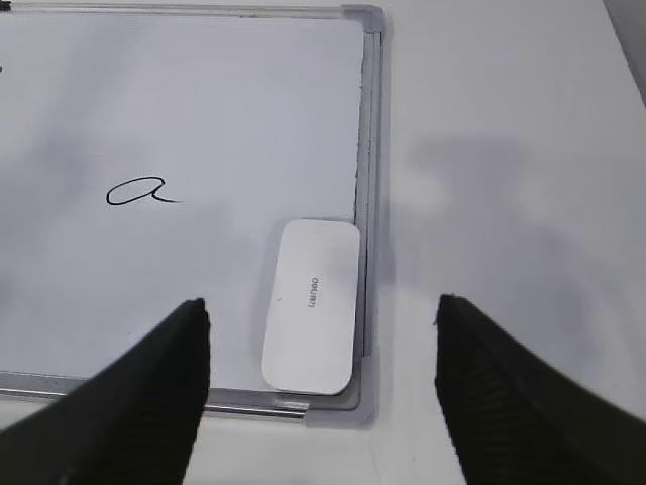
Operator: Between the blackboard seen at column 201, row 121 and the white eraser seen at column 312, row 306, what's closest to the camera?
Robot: The white eraser, it seems.
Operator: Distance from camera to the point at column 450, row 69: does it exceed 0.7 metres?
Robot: No.
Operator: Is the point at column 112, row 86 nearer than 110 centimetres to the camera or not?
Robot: Yes.
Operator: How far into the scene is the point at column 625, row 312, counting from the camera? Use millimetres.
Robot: It's about 384 millimetres away.
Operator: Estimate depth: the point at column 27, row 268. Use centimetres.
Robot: The camera is 41.6 centimetres from the point at column 27, row 268.
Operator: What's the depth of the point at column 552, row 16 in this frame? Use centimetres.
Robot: Somewhere near 56.6 centimetres.
